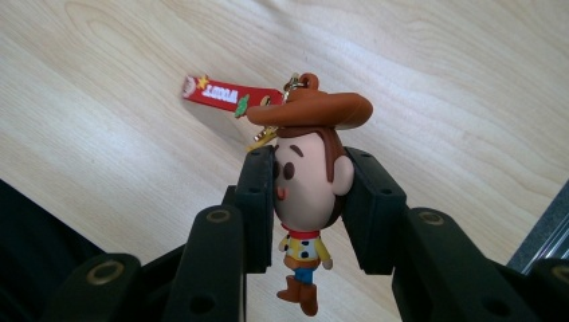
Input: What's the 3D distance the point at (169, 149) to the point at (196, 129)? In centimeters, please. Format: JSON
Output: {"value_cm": 2.6}
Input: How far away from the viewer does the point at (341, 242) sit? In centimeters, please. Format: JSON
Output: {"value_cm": 23.0}
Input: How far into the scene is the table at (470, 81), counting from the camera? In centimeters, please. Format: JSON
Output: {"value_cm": 22.9}
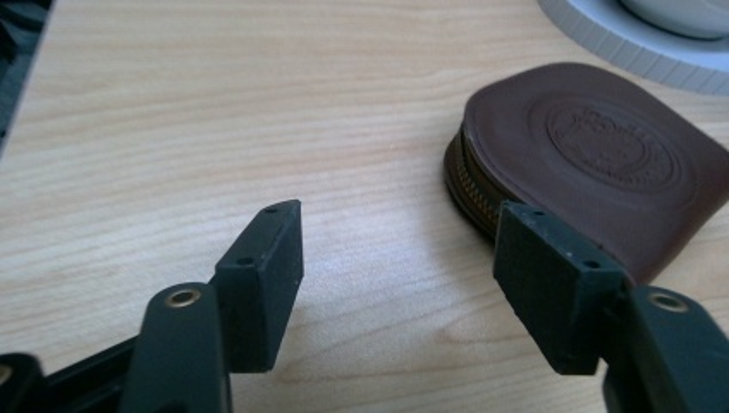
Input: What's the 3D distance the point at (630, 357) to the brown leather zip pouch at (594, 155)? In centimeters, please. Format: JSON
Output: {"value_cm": 9.0}
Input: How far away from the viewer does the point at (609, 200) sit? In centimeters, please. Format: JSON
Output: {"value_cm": 12.1}
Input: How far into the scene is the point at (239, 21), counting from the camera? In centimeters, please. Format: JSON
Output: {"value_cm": 20.1}
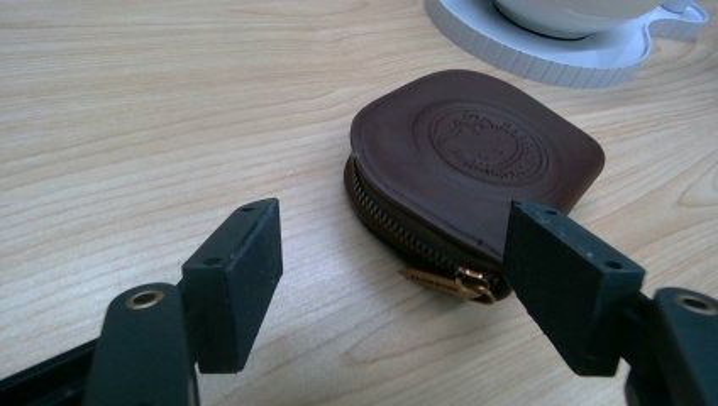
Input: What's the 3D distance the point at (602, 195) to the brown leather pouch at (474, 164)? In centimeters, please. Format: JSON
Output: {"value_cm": 9.0}
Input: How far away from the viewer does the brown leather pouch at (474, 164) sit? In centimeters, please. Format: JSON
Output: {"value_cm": 13.8}
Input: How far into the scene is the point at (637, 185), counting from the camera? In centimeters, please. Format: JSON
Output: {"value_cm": 19.0}
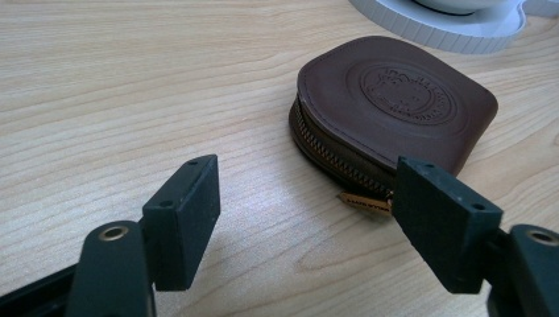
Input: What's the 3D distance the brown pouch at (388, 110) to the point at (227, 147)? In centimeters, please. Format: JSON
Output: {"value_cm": 7.8}
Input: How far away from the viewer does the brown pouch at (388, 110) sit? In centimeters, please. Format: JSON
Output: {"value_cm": 13.0}
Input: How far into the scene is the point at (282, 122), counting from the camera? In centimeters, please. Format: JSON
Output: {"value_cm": 15.9}
